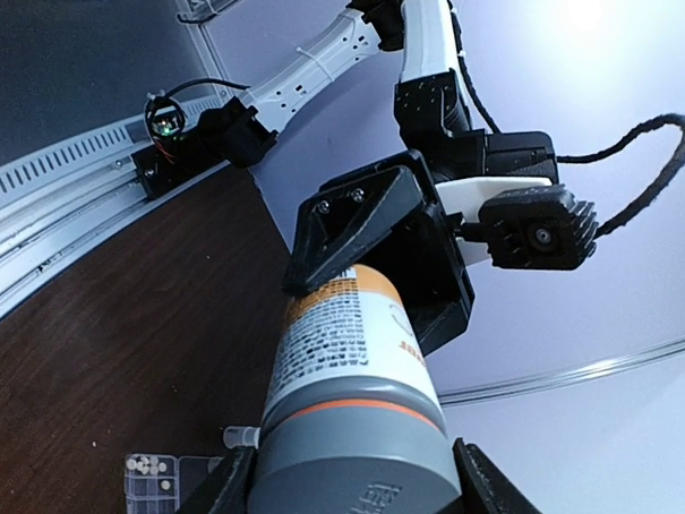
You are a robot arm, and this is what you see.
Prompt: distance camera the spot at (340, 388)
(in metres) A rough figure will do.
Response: Approximately 0.08 m.

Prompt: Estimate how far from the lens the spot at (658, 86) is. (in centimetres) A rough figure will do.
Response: Approximately 47 cm.

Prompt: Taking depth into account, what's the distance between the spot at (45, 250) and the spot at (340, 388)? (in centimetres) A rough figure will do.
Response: Approximately 38 cm.

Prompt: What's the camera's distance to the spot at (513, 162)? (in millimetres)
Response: Approximately 246 mm.

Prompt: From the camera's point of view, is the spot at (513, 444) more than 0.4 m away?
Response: Yes.

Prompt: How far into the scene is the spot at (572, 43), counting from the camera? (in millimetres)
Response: Approximately 487 mm.

